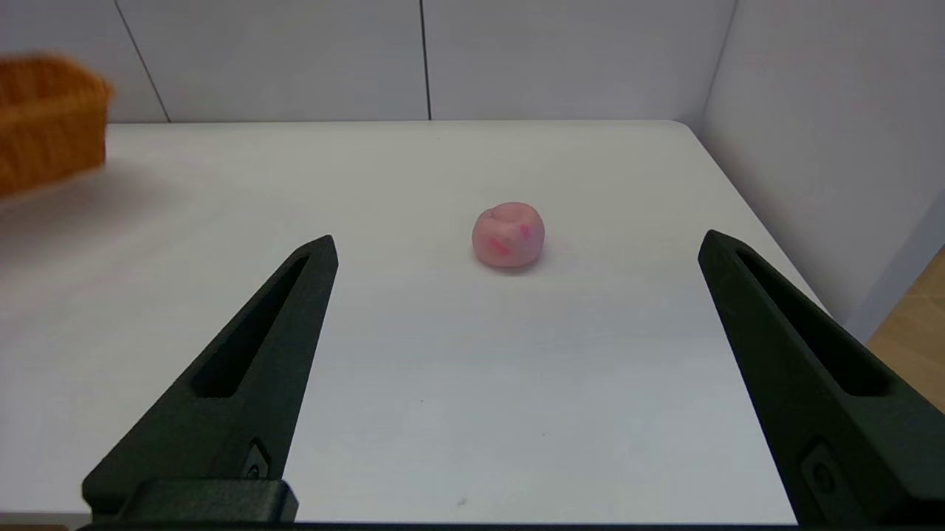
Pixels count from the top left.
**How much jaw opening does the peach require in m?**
roughly 0.061 metres

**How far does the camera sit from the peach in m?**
roughly 0.391 metres

